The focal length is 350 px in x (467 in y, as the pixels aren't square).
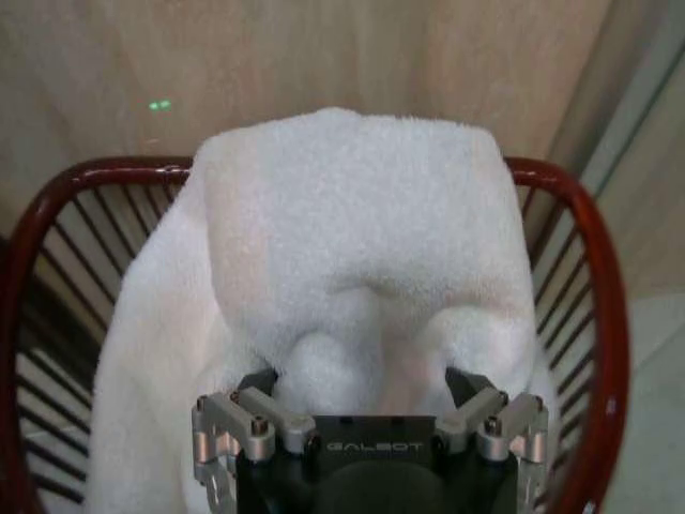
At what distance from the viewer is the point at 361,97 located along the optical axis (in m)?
0.282

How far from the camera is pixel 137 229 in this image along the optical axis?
0.291 m
